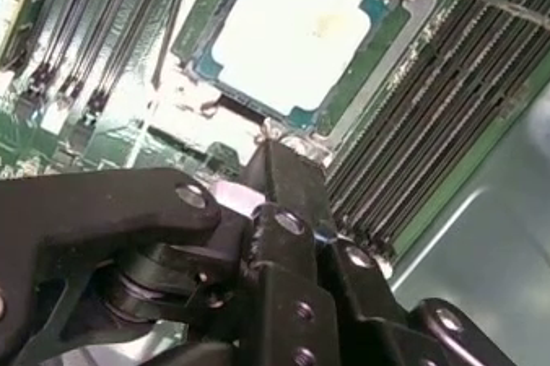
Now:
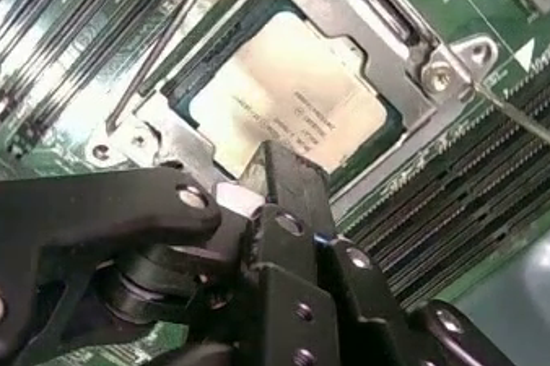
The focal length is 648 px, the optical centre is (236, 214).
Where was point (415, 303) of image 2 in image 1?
[441, 176]
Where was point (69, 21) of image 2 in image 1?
[106, 9]
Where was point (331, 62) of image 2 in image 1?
out of view
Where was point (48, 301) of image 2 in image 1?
on the gripper
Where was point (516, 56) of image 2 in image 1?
out of view
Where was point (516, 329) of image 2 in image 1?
[527, 175]
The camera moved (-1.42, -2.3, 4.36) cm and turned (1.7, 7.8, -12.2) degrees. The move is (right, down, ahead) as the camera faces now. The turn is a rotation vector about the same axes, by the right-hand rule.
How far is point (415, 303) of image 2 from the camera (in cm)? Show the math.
Same point in image 1: (441, 176)
Lens distortion: small
Without the rotation = (441, 176) rotated by (-1.7, -7.8, 12.2) degrees = (349, 230)
Disparity in y = 230 - 303 = -73 px
Pixels from centre = 230 - 214 = 16 px
Depth = (focal length * move down - pixels from centre * move ahead) / disparity = (648 * (-2.3) - 16 * 4.36) / (-73) = (-1490.4 - 69.76) / (-73) = -1560.16 / (-73) = 21.4 cm
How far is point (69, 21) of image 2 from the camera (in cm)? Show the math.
Same point in image 1: (106, 9)
Lens distortion: small
Without the rotation = (106, 9) rotated by (-1.7, -7.8, 12.2) degrees = (60, -9)
Disparity in y = -9 - 21 = -30 px
Pixels from centre = -9 - 214 = -223 px
Depth = (focal length * move down - pixels from centre * move ahead) / disparity = (648 * (-2.3) - (-223) * 4.36) / (-30) = (-1490.4 - (-972.28)) / (-30) = -518.12 / (-30) = 17.3 cm
